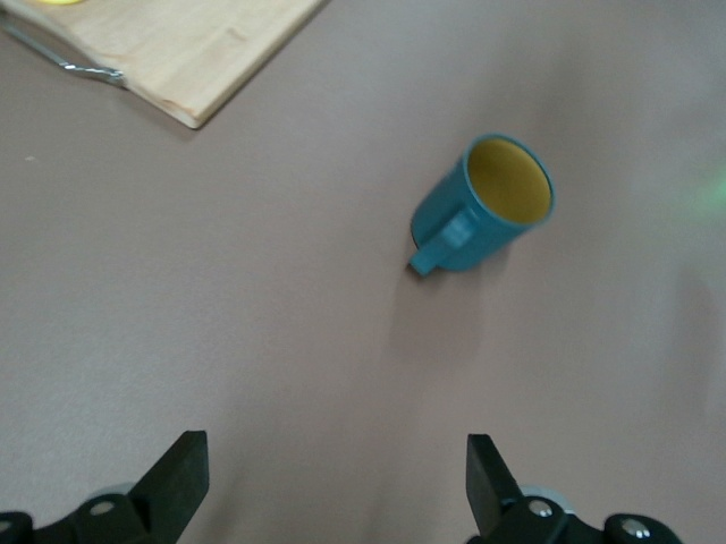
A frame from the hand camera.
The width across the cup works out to 6.9 centimetres.
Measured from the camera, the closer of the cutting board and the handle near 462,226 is the handle.
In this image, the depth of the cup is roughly 37.1 centimetres.
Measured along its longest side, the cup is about 11.6 centimetres.
